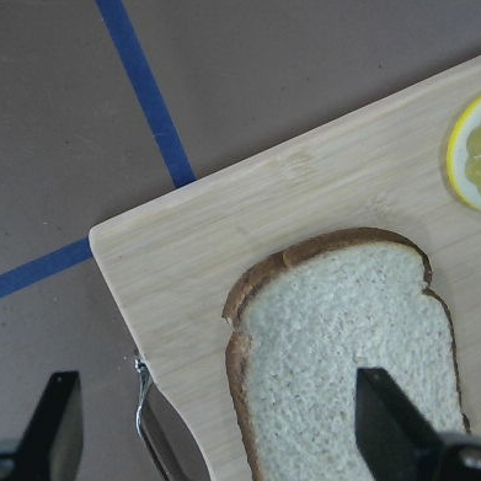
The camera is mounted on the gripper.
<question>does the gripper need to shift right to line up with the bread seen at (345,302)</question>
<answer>yes</answer>
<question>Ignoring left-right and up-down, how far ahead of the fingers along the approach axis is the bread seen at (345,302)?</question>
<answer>91 millimeters</answer>
